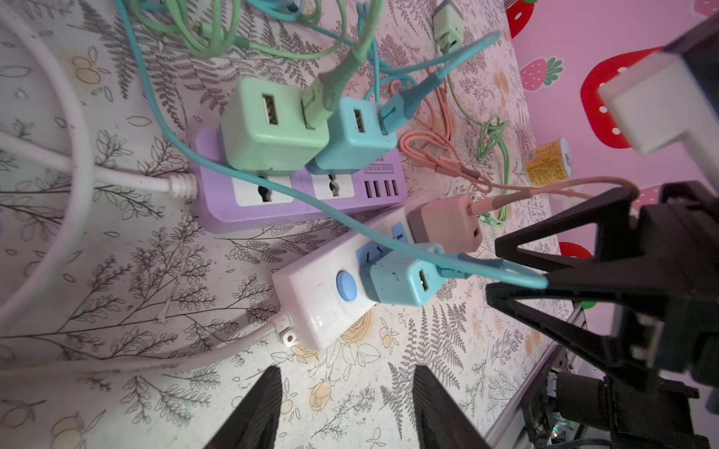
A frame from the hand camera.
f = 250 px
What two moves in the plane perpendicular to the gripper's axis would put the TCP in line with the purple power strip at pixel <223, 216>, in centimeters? Left: 6.4 cm; up: 3.8 cm.
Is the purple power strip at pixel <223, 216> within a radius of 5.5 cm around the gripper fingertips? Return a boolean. False
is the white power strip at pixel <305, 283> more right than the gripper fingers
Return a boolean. False
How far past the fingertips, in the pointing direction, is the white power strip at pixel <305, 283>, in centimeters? Around 6.4 cm.
